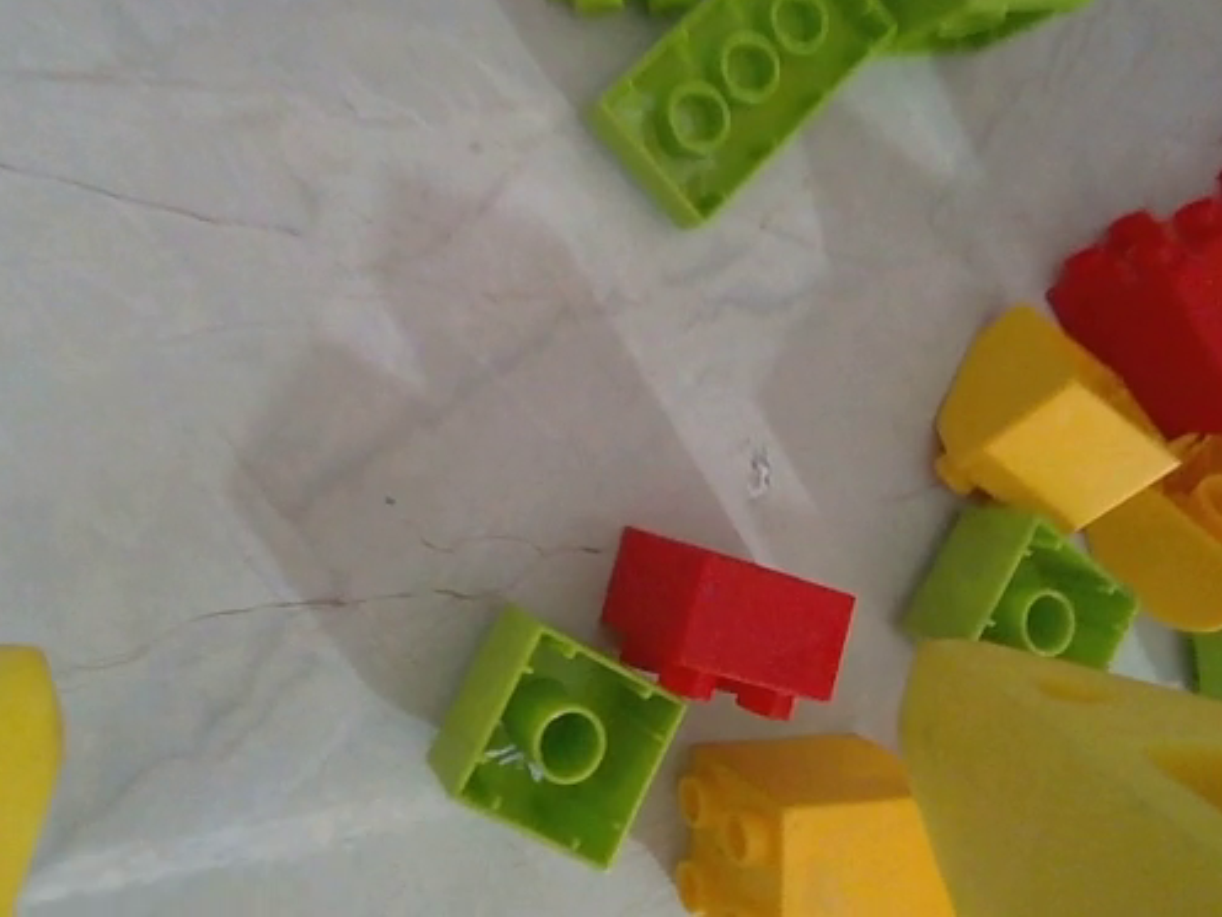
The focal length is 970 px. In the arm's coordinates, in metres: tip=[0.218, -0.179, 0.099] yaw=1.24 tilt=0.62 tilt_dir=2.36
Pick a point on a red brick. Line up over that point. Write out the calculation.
Red brick: pixel (729, 618)
Where the gripper would land: (333, 569)
Gap right in the image ~ 0.061 m
Gap up in the image ~ -0.006 m
Image right, in the arm's axes = (cos(yaw), sin(yaw)) = (cos(1.24), sin(1.24)) = (0.325, 0.946)
Image up, in the arm's axes = (-sin(yaw), cos(yaw)) = (-0.946, 0.325)
Move = gap right * image right + gap up * image up = 0.061 * (0.325, 0.946) + (-0.006) * (-0.946, 0.325) = (0.026, 0.056) m
Target = tip + move = (0.218, -0.179) + (0.026, 0.056) = (0.244, -0.123) m
Length of the move = sqrt(0.026**2 + 0.056**2) = 0.062 m
Lined up to begin with (within 0.02 m)? 0.062 >= 0.02, so no
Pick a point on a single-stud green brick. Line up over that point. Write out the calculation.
Single-stud green brick: pixel (556, 733)
Where the gripper would land: (333, 569)
Gap right in the image ~ 0.037 m
Gap up in the image ~ -0.027 m
Image right, in the arm's axes = (cos(yaw), sin(yaw)) = (cos(1.24), sin(1.24)) = (0.325, 0.946)
Image up, in the arm's axes = (-sin(yaw), cos(yaw)) = (-0.946, 0.325)
Move = gap right * image right + gap up * image up = 0.037 * (0.325, 0.946) + (-0.027) * (-0.946, 0.325) = (0.038, 0.026) m
Target = tip + move = (0.218, -0.179) + (0.038, 0.026) = (0.256, -0.153) m
Length of the move = sqrt(0.038**2 + 0.026**2) = 0.046 m
Lined up to begin with (within 0.02 m)? 0.046 >= 0.02, so no
